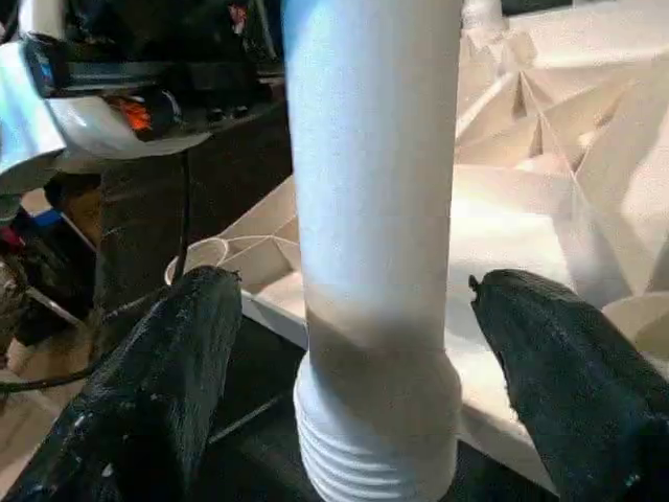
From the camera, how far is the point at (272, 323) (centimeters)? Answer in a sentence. Judging by eye, the point at (272, 323) is 29.6 cm from the camera.
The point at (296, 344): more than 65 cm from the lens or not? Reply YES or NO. NO
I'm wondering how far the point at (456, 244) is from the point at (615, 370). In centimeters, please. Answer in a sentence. Going straight from the point at (615, 370) to the point at (456, 244) covers 24.3 cm.
